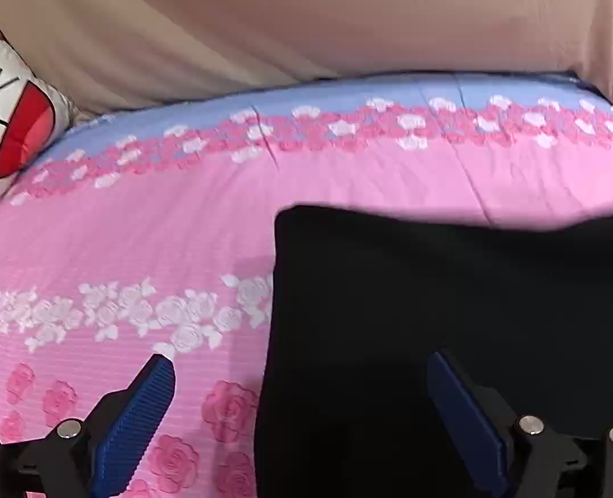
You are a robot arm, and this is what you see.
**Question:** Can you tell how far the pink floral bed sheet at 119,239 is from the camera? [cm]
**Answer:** 31.5 centimetres

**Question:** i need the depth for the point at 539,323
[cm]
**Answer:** 17.0 centimetres

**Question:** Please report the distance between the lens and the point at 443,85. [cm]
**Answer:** 47.6 centimetres

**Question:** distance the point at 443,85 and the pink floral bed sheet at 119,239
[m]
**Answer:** 0.500 metres

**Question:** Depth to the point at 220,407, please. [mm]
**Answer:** 192 millimetres

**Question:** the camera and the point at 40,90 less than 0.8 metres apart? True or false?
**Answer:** true

